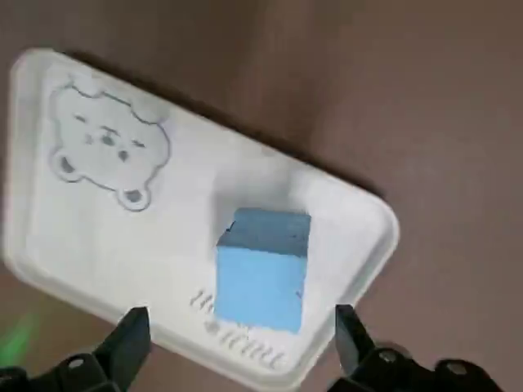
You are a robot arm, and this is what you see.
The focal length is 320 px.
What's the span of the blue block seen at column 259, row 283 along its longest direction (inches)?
about 3.5 inches
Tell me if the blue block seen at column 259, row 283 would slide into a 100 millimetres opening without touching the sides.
yes
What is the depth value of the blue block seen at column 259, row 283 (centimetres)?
about 21.0 centimetres
